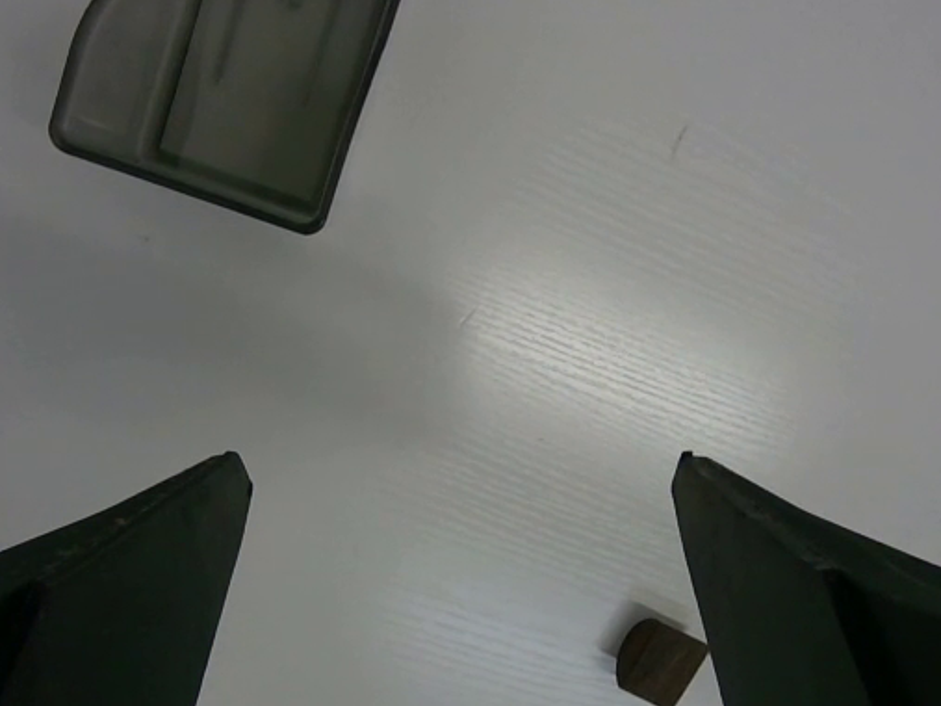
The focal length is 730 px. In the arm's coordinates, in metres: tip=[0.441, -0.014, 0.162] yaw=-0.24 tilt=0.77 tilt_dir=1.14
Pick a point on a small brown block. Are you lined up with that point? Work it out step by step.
Small brown block: pixel (661, 658)
Spot straight below the gripper: (404, 383)
Error right in the image ≈ 0.109 m
Error up in the image ≈ -0.125 m
Image right, in the arm's axes = (cos(yaw), sin(yaw)) = (cos(-0.24), sin(-0.24)) = (0.971, -0.238)
Image up, in the arm's axes = (-sin(yaw), cos(yaw)) = (0.238, 0.971)
Move = error right · image right + error up · image up = 0.109 · (0.971, -0.238) + (-0.125) · (0.238, 0.971) = (0.076, -0.147) m
New position = tip + move = (0.441, -0.014) + (0.076, -0.147) = (0.517, -0.161) m
Length of the move = √(0.076² + (-0.147)²) = 0.165 m
Lined up (within 0.02 m)? 0.165 ≥ 0.02, so no
